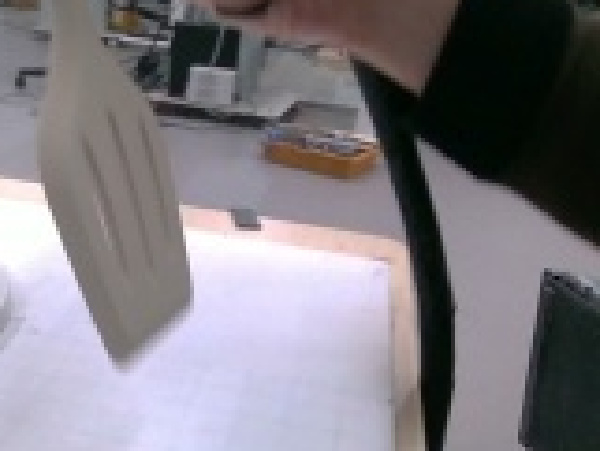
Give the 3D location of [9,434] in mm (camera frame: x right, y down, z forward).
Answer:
(-129, 93, 340)

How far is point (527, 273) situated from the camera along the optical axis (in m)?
2.585

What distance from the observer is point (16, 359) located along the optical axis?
39.7cm

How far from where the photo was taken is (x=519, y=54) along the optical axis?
0.382 meters

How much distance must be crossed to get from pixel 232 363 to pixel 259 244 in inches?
7.07

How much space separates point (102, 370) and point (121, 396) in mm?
25

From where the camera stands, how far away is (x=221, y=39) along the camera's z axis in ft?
11.475

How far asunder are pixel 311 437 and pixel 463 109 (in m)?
0.167

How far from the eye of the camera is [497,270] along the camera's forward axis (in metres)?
2.577

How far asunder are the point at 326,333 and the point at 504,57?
185 mm

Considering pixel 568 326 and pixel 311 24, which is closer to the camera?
pixel 568 326

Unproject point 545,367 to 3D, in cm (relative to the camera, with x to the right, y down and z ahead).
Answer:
(3.0, 1.8, 10.4)

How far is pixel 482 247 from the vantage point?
2.754 m

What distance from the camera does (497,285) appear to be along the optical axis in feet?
8.095

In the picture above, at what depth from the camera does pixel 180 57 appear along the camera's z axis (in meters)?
3.506

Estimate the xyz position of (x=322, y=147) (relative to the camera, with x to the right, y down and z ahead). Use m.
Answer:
(0.072, -0.295, 3.176)

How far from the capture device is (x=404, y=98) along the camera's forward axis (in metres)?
0.405

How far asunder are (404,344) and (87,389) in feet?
0.637

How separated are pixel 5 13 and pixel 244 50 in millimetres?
2142
